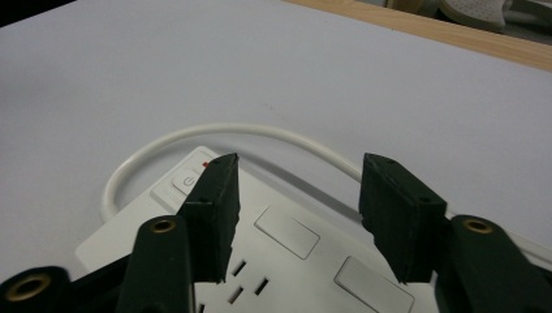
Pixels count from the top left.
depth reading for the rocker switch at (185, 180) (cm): 15.2
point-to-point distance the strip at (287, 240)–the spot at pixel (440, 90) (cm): 18.9
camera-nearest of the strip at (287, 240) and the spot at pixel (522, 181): strip at (287, 240)
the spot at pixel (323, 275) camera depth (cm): 11.9
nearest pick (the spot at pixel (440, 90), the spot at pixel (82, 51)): spot at pixel (440, 90)
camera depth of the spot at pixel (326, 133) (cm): 20.7
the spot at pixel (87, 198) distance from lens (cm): 18.0
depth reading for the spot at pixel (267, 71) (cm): 26.3
